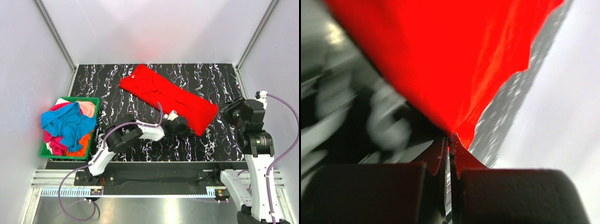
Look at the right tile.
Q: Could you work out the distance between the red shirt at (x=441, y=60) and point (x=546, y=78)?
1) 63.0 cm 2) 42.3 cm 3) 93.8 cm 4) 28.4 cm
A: 2
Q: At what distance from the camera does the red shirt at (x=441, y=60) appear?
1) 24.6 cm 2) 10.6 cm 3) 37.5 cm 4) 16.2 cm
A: 2
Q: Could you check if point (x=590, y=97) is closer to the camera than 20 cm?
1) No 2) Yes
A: 1
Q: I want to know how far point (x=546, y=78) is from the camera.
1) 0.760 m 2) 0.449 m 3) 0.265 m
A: 2
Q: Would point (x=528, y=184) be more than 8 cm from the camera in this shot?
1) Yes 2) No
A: 2
